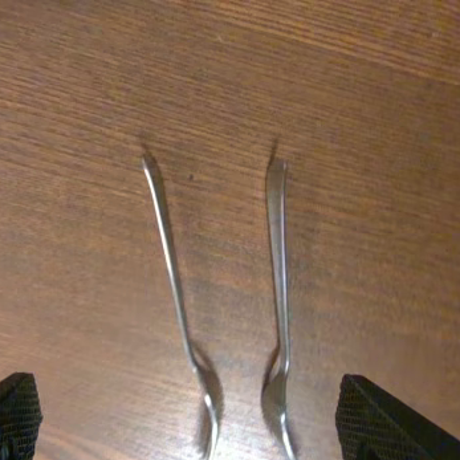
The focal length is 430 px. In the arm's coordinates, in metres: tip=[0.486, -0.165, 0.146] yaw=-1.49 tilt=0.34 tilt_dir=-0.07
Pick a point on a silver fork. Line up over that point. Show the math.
Silver fork: at (208, 379)
Going straight down, the gripper lands at: (170, 273)
Offset right in the image ≈ 0.023 m
Offset up in the image ≈ -0.064 m
Image right, in the arm's axes = (cos(yaw), sin(yaw)) = (cos(-1.49), sin(-1.49)) = (0.081, -0.997)
Image up, in the arm's axes = (-sin(yaw), cos(yaw)) = (0.997, 0.081)
Move = offset right × image right + offset up × image up = 0.023 × (0.081, -0.997) + (-0.064) × (0.997, 0.081) = (-0.062, -0.028) m
Target = tip + move = (0.486, -0.165) + (-0.062, -0.028) = (0.424, -0.193) m
Distance to move = √((-0.062)² + (-0.028)²) = 0.068 m
Lined up before moving (within 0.02 m)? 0.068 ≥ 0.02, so no
